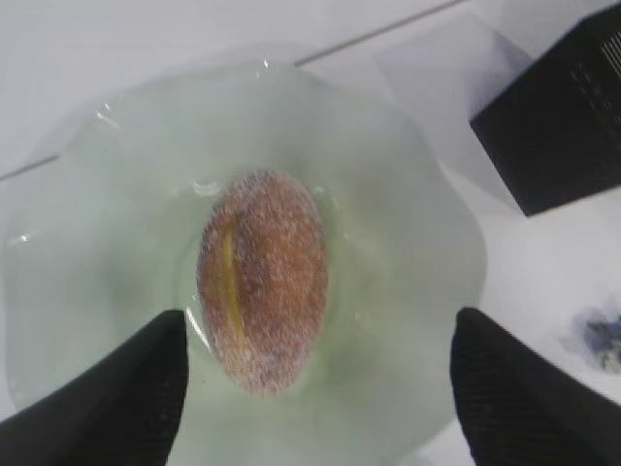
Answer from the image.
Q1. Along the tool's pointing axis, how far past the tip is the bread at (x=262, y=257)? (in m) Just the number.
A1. 0.086

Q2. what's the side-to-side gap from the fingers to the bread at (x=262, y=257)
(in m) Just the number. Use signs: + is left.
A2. 0.024

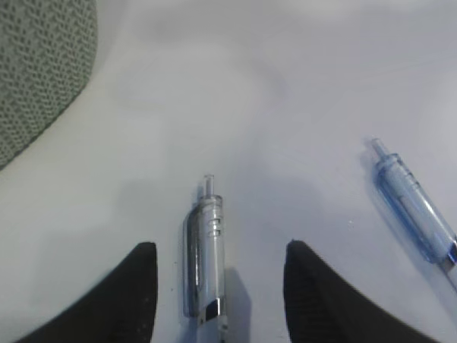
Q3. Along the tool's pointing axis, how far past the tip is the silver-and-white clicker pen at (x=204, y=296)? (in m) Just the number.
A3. 0.014

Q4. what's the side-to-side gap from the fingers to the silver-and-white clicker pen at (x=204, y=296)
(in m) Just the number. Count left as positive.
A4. 0.006

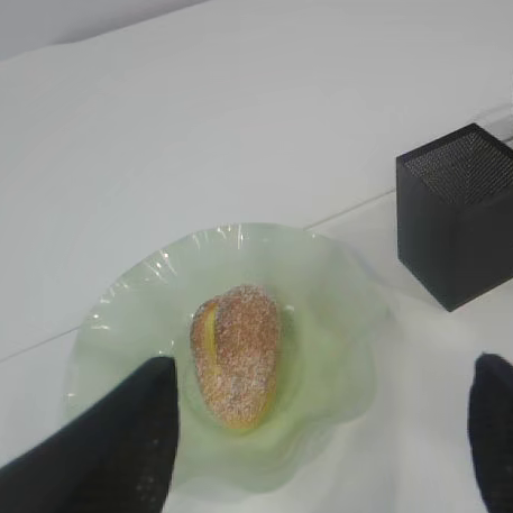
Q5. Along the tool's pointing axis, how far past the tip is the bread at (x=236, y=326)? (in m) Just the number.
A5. 0.223

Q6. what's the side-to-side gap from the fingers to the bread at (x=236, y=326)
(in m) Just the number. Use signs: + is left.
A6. 0.055

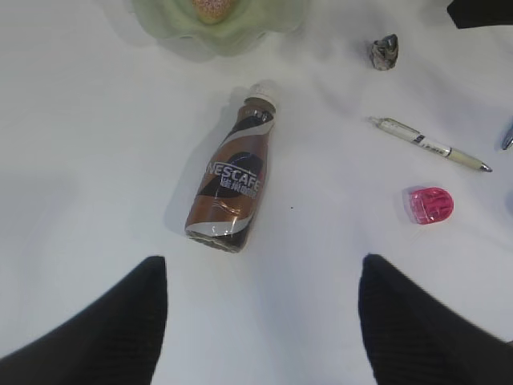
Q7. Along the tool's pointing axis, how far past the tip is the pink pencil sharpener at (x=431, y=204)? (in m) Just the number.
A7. 0.280

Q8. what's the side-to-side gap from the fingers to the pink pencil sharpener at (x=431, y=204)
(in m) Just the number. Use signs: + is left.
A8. -0.179

